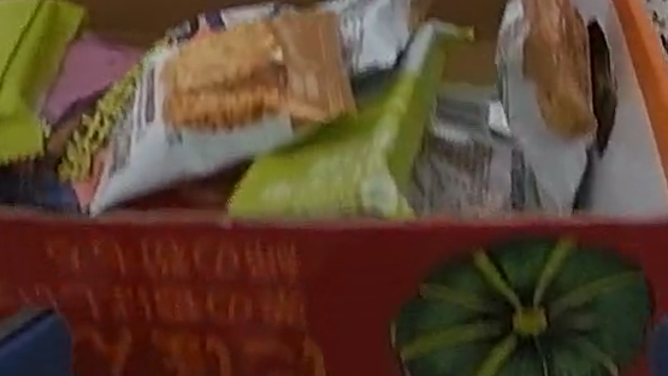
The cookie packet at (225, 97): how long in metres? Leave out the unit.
0.071

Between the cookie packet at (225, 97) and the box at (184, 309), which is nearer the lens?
box

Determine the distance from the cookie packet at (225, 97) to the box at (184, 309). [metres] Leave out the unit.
0.067

